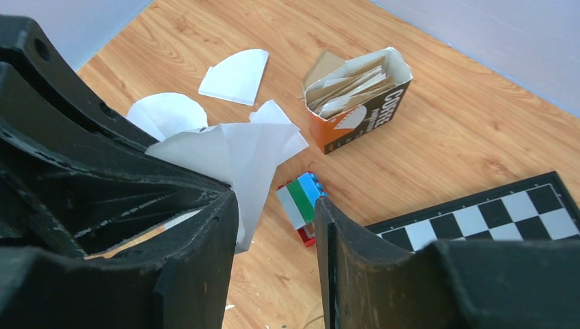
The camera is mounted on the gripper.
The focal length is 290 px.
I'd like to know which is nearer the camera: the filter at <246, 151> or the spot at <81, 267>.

the spot at <81, 267>

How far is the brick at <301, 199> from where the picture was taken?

42.7 cm

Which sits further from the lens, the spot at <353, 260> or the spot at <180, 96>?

the spot at <180, 96>

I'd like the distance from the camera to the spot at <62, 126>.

10.1 cm

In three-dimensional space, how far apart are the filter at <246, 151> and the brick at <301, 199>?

28.7 cm

